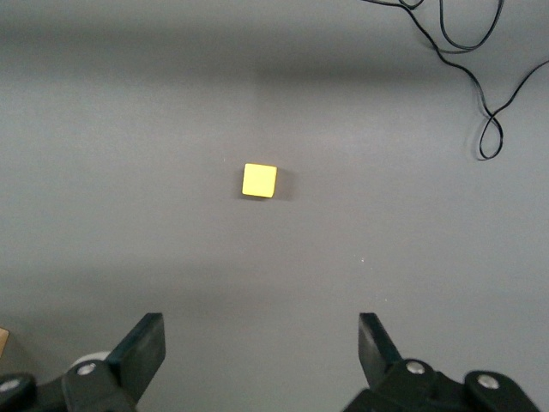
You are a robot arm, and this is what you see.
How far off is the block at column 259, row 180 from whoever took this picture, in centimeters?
About 54.6 cm
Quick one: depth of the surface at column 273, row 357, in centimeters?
About 62.5 cm
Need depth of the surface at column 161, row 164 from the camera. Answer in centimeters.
About 59.6 cm
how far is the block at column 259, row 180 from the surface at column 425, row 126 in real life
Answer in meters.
About 0.301 m
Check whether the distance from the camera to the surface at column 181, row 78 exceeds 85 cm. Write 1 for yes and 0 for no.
0
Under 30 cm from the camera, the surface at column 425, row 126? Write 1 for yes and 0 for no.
0
